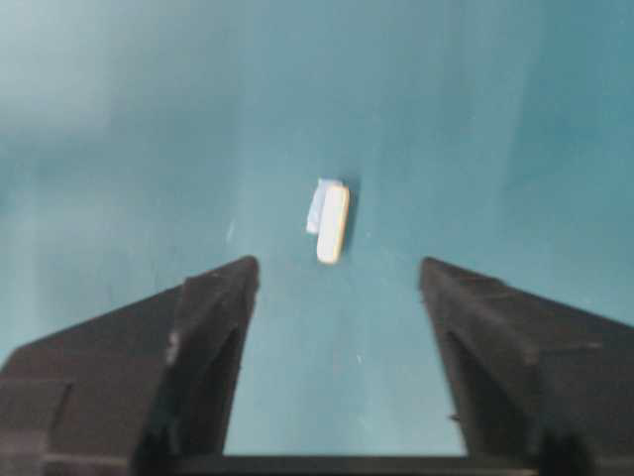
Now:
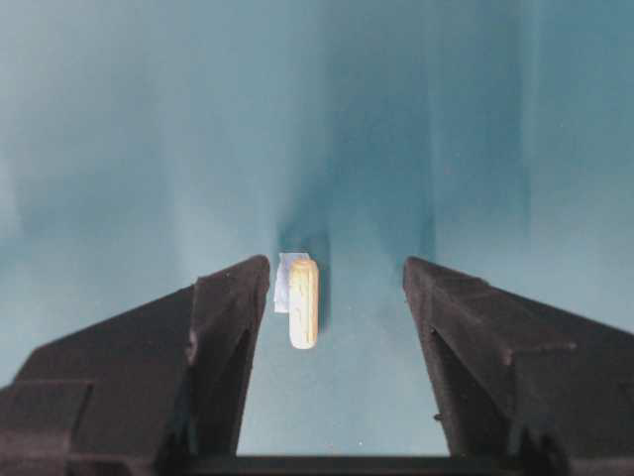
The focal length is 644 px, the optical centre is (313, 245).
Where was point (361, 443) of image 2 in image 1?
[362, 355]
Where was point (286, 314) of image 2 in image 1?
[316, 234]
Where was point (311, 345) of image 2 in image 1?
[335, 261]
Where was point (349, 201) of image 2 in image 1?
[385, 146]
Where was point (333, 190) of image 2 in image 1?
[373, 136]
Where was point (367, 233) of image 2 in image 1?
[395, 174]
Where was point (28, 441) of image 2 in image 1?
on the gripper
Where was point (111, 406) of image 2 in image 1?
on the gripper
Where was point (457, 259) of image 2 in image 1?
[464, 205]
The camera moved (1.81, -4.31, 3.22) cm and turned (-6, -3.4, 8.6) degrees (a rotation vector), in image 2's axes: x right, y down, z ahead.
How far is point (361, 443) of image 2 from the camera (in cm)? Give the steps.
Match in image 1: (362, 355)
Lens distortion: small
Corrected for the turn = (362, 355) rotated by (6, 3.4, -8.6) degrees = (411, 276)
Shift in y = 276 - 443 = -167 px
Pixels from centre = 276 - 245 = 31 px
Depth = (focal length * move down - pixels from centre * move ahead) / shift = (644 * (-4.31) - 31 * 3.22) / (-167) = (-2775.64 - 99.82) / (-167) = -2875.46 / (-167) = 17.2 cm
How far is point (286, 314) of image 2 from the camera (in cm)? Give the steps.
Match in image 1: (316, 234)
Lens distortion: small
Corrected for the turn = (316, 234) rotated by (6, 3.4, -8.6) degrees = (348, 163)
Shift in y = 163 - 314 = -151 px
Pixels from centre = 163 - 245 = -82 px
Depth = (focal length * move down - pixels from centre * move ahead) / shift = (644 * (-4.31) - (-82) * 3.22) / (-151) = (-2775.64 - (-264.04)) / (-151) = -2511.6 / (-151) = 16.6 cm
